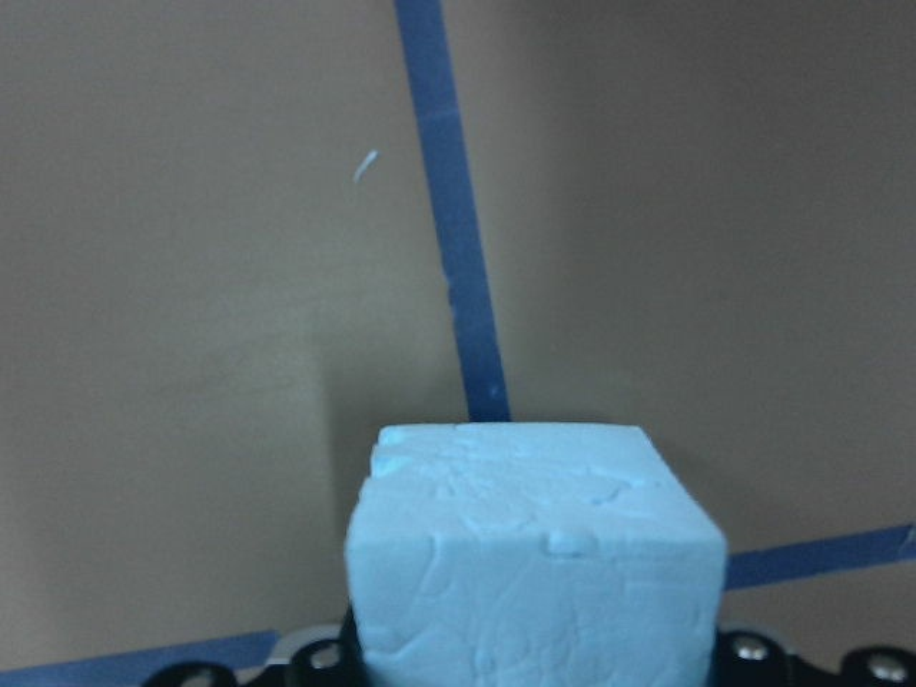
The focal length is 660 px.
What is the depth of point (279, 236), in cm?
16.2
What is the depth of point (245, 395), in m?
0.169
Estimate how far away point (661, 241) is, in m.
0.162
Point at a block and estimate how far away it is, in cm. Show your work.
Pixel: (525, 554)
Edge pixels: (345, 555), (724, 555)
Apparent size = 724 - 345 = 379 px
Real size ≈ 6.0 cm
Depth = focal length × real size / apparent size = 660 × 6.0 / 379 = 10.4 cm
